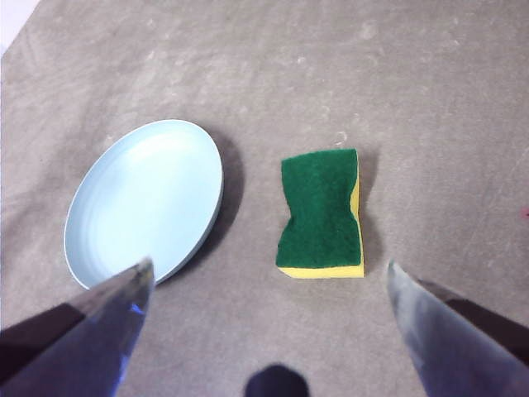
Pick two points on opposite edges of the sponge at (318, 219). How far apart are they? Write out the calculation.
Actual size ≈ 10.4 cm
Endpoints: (317, 151), (320, 278)
Size in the image = sqrt((320 - 317)^2 + (278 - 151)^2) = 127 px
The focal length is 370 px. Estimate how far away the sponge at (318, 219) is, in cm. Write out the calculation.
Depth = focal length * actual size / size in the image = 370 * 10.4 / 127 = 30.3 cm
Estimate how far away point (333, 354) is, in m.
0.275
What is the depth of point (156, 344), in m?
0.098
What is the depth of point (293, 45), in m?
0.433
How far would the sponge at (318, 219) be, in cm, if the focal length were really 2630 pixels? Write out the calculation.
Depth = focal length * actual size / size in the image = 2630 * 10.4 / 127 = 215.4 cm
